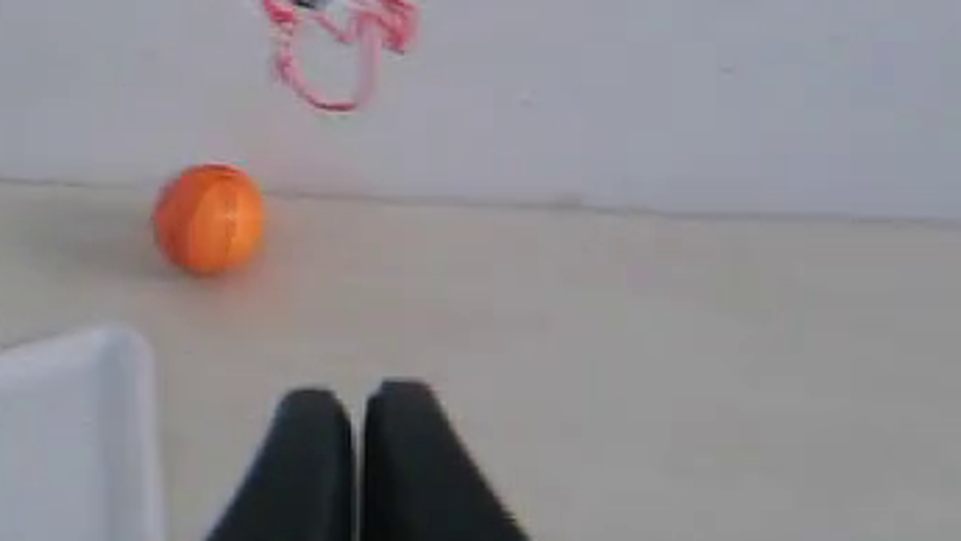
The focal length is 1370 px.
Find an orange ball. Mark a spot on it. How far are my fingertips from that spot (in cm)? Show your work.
Where the fingertips would meet: pixel (349, 484), depth ~ 12.0 cm
Orange ball: pixel (207, 218), depth ~ 71.8 cm
Ahead = object depth - fingertip depth = 71.8 - 12.0 = 59.8 cm
Right of the fingertips ~ -7.7 cm
Down from the fingertips ~ 2.0 cm
Straight-line distance = sqrt(ahead**2 + right**2 + down**2) = sqrt(59.8**2 + (-7.7)**2 + 2.0**2) = 60.3 cm
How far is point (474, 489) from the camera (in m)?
0.098
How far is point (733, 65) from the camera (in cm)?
64.2
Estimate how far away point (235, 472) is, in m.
0.619
